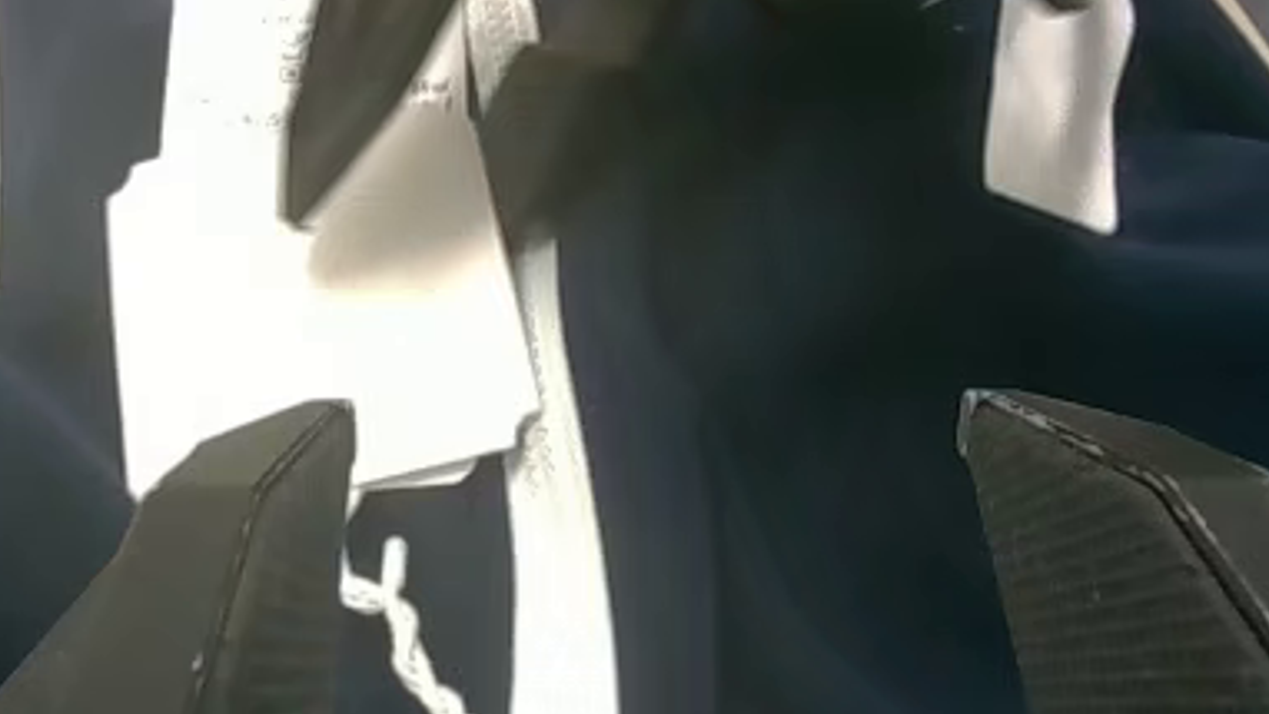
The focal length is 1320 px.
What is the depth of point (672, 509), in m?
0.21
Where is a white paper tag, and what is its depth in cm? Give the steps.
Location: (254, 317)
Opposite edges: (110, 232), (491, 219)
Size in pixels = sqrt((491 - 110)^2 + (232 - 219)^2) = 381 px
Physical size ≈ 7.1 cm
Distance = focal length * physical size / size in pixels = 1320 * 7.1 / 381 = 24.6 cm
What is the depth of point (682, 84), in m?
0.25
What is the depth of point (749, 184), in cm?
23.9
